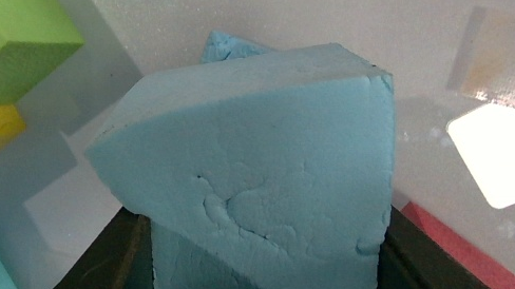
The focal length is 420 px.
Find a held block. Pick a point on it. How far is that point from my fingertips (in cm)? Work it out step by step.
Where the fingertips would meet: at (248, 193), depth ~ 10.2 cm
Held block: at (265, 174), depth ~ 7.9 cm
Forward = object depth - fingertip depth = 7.9 - 10.2 = -2.3 cm
Right of the fingertips ~ 0.1 cm
Down from the fingertips ~ -0.8 cm
Straight-line distance = sqrt(forward**2 + right**2 + down**2) = sqrt((-2.3)**2 + 0.1**2 + (-0.8)**2) = 2.4 cm
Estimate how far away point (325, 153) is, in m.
0.076
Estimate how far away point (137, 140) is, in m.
0.079
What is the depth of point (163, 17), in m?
0.226
